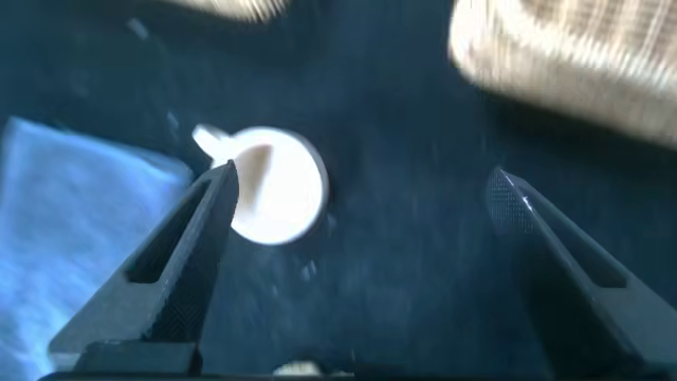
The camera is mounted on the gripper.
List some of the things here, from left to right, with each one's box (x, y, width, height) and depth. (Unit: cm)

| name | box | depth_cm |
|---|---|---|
| blue cloth | [0, 119, 191, 262] | 21.2 |
| white mug | [193, 124, 136, 120] | 17.2 |

